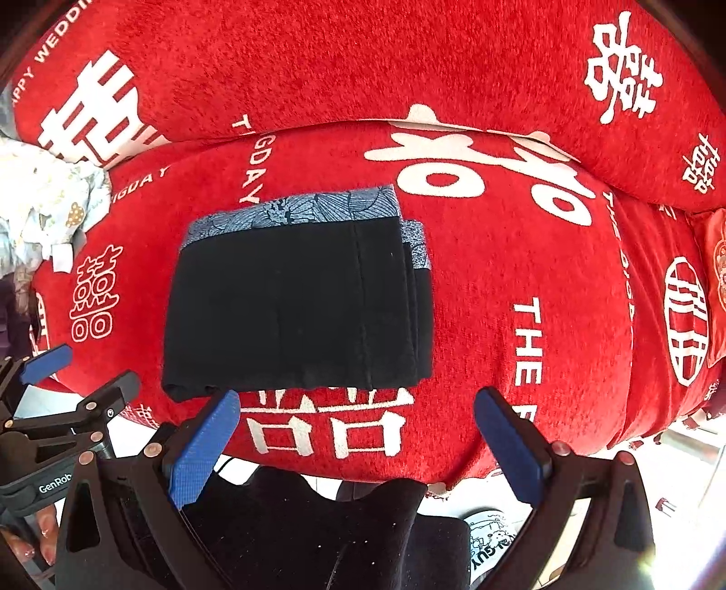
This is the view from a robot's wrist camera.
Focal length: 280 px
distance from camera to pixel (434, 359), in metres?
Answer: 0.294 m
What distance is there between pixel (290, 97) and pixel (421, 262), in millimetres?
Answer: 277 mm
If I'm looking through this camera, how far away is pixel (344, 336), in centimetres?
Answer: 23.8 cm
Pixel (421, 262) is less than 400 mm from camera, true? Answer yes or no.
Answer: Yes
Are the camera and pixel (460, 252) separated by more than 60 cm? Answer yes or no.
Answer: No
